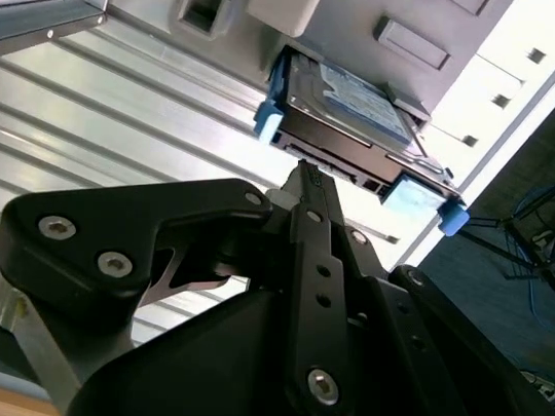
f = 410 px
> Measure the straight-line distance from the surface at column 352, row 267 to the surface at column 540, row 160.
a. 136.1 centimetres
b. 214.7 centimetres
a
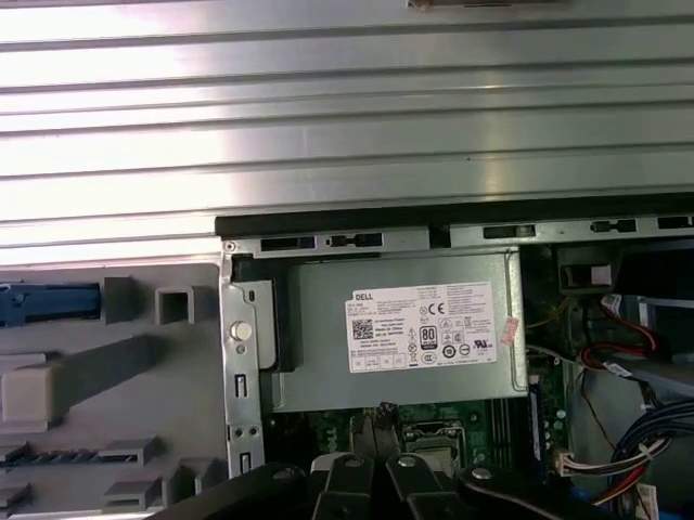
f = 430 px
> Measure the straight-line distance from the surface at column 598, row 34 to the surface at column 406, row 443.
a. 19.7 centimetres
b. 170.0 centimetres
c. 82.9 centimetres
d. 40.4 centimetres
d
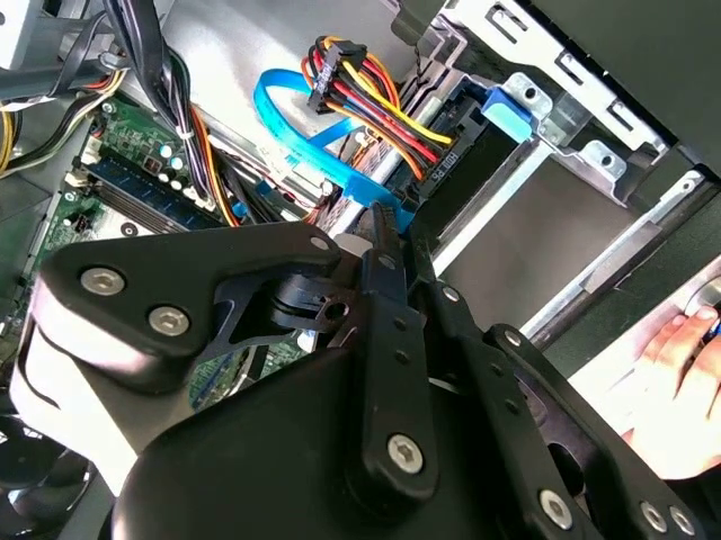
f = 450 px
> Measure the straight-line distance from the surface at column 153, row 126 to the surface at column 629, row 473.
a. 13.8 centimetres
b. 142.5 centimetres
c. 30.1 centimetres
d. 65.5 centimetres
c
